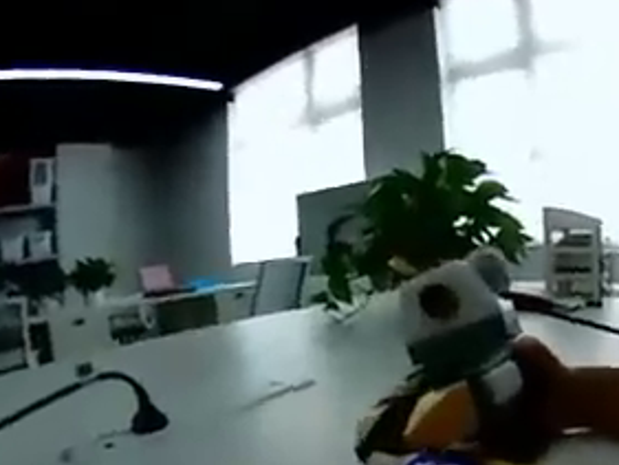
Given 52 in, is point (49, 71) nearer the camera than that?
no
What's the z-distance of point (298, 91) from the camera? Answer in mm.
3773 mm
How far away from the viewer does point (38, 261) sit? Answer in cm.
436.4 cm
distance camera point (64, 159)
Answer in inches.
184.8 in
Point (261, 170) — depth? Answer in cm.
412.2 cm
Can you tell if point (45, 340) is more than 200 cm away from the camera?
yes
